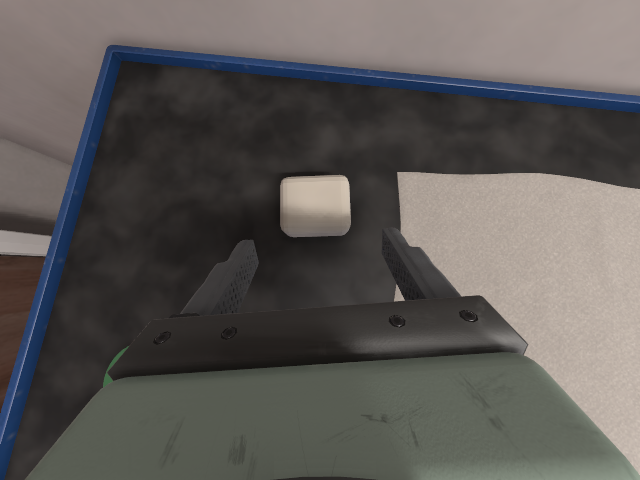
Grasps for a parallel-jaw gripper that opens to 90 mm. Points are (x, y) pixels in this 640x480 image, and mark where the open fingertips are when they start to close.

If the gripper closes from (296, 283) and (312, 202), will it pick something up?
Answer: No

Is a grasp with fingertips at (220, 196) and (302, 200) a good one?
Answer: No

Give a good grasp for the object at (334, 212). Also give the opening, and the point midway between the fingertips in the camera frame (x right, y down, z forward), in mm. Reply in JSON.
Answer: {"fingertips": [[274, 211], [360, 209]], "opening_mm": 80, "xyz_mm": [-3, -28, 216]}

